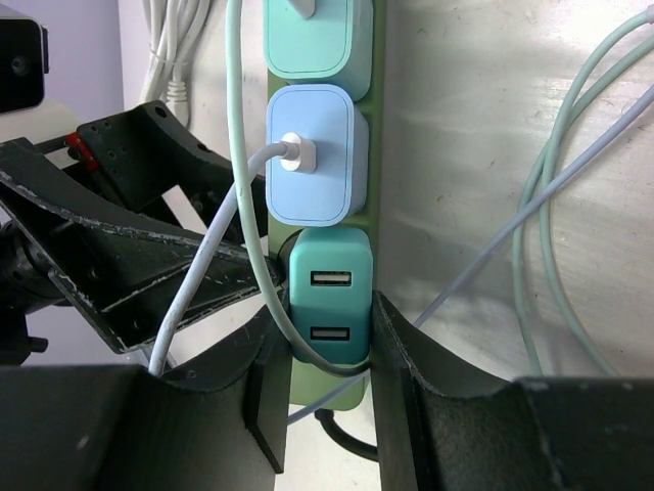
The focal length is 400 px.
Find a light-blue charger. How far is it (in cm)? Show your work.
Position in the image: (332, 194)
Edges: (316, 226), (318, 85)
Apparent size = √((318 - 316)² + (226 - 85)²) = 141 px
True size ≈ 4.4 cm
Depth = focal length × true size / apparent size = 400 × 4.4 / 141 = 12.5 cm
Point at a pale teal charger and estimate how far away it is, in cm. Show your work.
Position in the image: (307, 32)
Edges: (264, 50), (371, 50)
Apparent size = 371 - 264 = 107 px
True size ≈ 3.5 cm
Depth = focal length × true size / apparent size = 400 × 3.5 / 107 = 13.1 cm
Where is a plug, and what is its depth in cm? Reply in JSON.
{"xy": [327, 297], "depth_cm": 12.9}
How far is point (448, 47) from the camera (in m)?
0.16
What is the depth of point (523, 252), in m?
0.15
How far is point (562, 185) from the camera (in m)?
0.13
